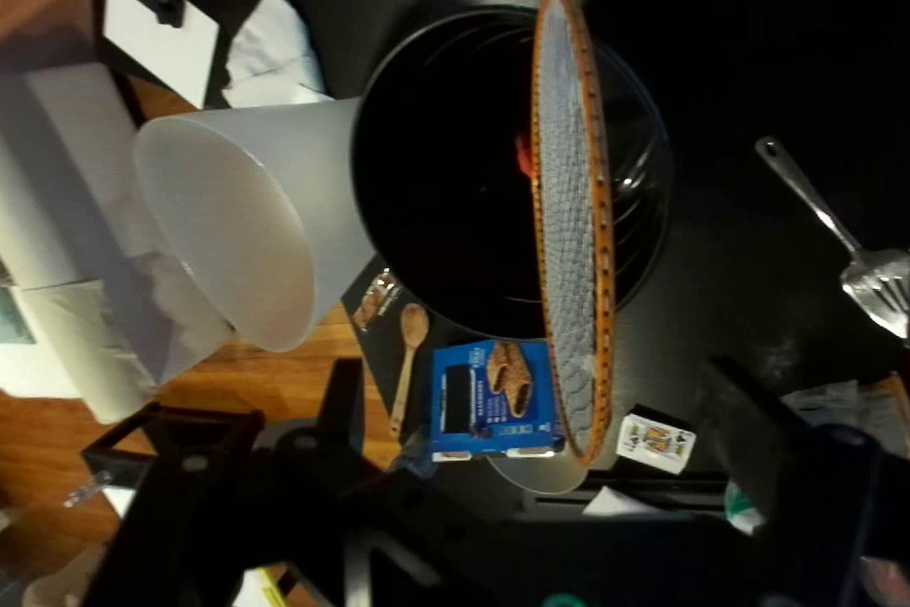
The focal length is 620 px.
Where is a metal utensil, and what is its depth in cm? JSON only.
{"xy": [874, 279], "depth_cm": 64.9}
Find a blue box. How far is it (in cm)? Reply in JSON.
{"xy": [477, 427], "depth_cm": 87.5}
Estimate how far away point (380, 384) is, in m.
1.112
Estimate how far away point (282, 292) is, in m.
0.717
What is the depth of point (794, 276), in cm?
69.6
